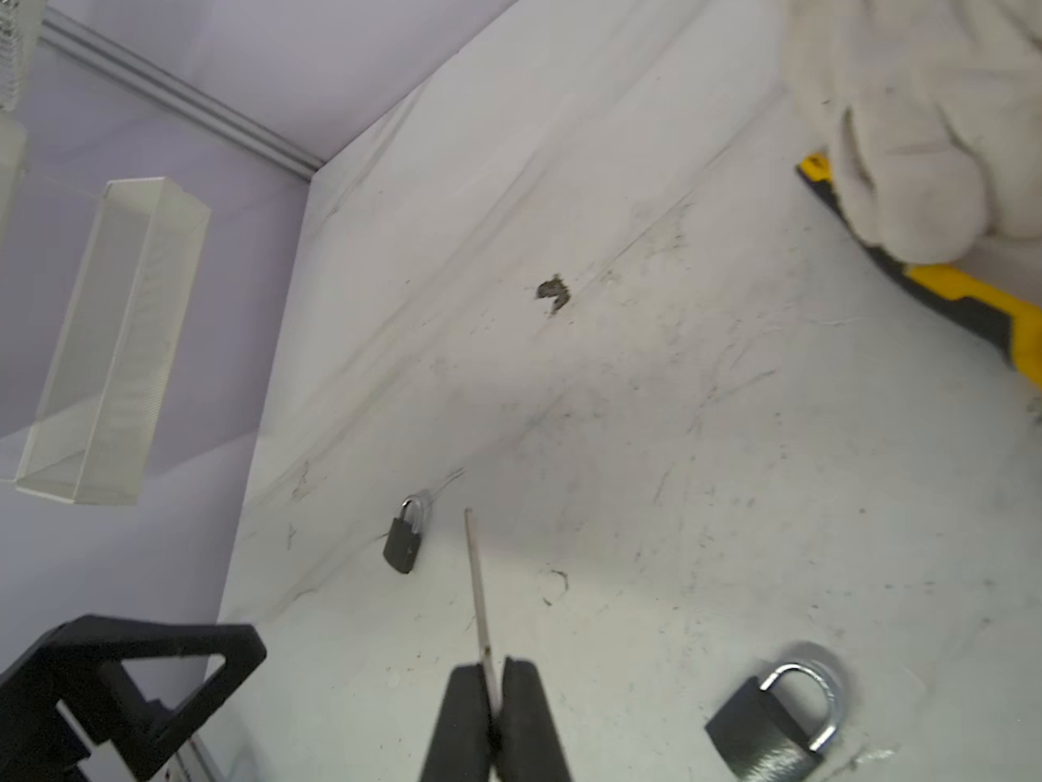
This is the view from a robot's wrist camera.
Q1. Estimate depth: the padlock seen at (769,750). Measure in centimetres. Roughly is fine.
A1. ~20 centimetres

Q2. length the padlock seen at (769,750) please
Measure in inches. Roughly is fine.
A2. ~2 inches

